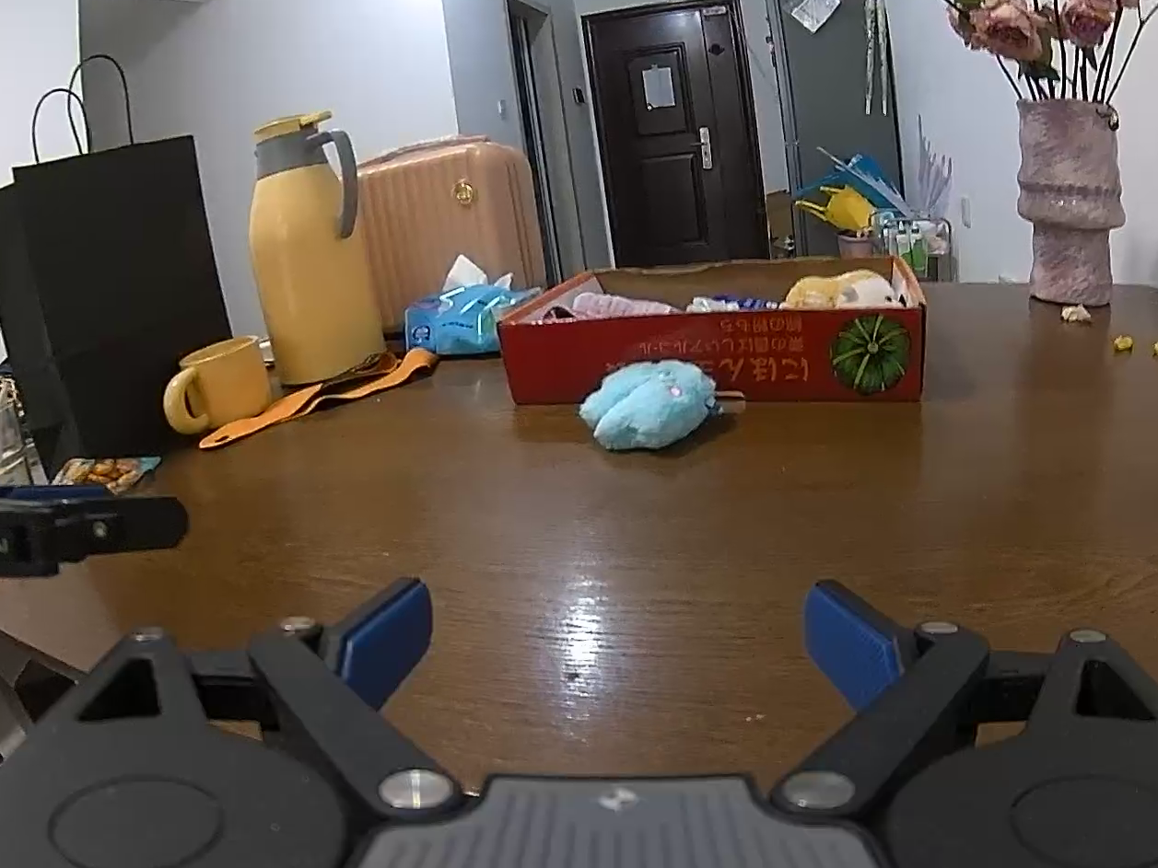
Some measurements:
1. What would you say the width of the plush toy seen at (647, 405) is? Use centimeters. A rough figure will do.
It measures about 9 cm.
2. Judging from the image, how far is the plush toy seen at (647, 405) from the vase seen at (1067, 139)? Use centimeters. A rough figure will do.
Just about 57 cm.
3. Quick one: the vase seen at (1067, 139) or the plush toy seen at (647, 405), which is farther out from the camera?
The vase is more distant.
